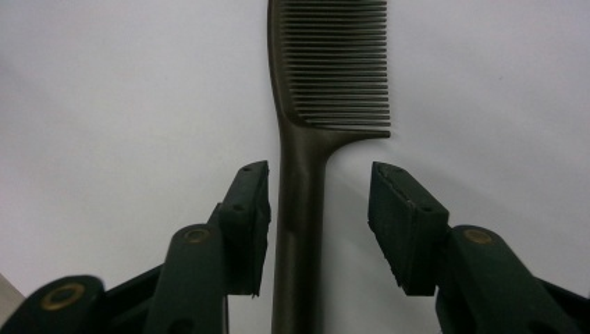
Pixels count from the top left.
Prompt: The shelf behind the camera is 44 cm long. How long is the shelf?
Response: The shelf is 44 cm long.

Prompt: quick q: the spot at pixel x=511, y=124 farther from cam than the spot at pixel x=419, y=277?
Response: Yes

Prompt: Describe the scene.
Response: A dark comb lies on a pale, plain surface, with its handle toward the bottom of the photo and its teeth pointing right. Two black gripper jaws reach in from the bottom corners, one on each side of the handle.

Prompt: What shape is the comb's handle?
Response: Long, narrow and straight

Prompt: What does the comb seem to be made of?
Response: The comb seems to be made of plastic.

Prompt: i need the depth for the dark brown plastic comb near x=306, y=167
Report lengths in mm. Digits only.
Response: 105

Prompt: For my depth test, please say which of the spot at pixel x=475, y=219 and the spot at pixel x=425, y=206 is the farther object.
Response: spot at pixel x=475, y=219

